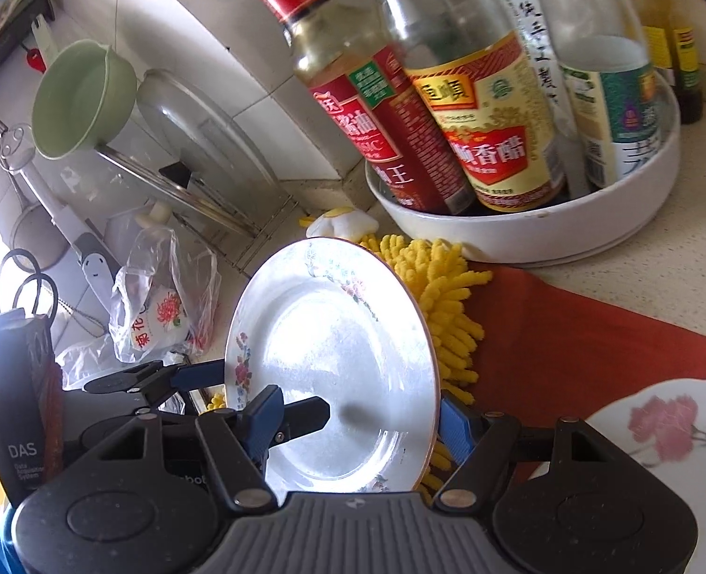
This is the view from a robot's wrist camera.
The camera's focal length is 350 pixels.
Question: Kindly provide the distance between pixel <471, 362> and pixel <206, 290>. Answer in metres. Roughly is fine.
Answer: 0.34 m

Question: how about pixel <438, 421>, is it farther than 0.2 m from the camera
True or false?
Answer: false

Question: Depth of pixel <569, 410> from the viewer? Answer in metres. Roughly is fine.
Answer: 0.15 m

